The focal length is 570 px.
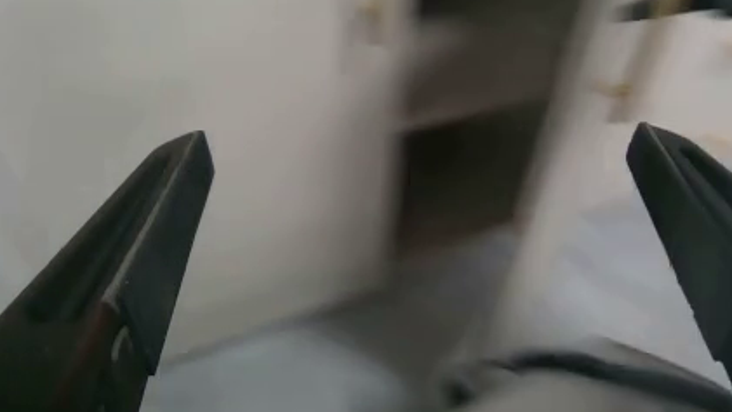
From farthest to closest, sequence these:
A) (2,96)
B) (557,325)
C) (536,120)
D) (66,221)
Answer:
(557,325)
(536,120)
(66,221)
(2,96)

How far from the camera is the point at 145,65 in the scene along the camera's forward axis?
46.1 cm

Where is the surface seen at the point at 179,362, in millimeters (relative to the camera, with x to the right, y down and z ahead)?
(-278, 232, 871)

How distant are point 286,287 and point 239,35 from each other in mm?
396

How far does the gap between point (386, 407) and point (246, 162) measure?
1.496 feet

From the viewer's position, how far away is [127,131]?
50.6 centimetres

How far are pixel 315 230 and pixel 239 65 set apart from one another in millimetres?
273

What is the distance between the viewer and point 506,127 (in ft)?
2.448

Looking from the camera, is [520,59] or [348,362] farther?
[348,362]

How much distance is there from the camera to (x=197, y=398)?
840 millimetres

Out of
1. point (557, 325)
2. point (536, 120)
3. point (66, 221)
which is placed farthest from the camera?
point (557, 325)

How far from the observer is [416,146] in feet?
2.261

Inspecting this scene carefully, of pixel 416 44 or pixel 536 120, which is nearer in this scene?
pixel 416 44

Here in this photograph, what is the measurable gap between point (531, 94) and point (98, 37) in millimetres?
505

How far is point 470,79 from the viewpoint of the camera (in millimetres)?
644

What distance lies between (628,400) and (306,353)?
18.42 inches

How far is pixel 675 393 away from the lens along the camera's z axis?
2.079 feet

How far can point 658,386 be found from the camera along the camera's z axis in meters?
0.636

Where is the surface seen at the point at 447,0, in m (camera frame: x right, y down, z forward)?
(0.079, -0.201, 0.543)

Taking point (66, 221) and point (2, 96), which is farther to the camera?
point (66, 221)

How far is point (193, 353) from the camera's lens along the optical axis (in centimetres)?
80.9

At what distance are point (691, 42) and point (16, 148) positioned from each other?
829 millimetres

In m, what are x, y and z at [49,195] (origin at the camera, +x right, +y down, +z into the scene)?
(-0.289, -0.010, 0.523)
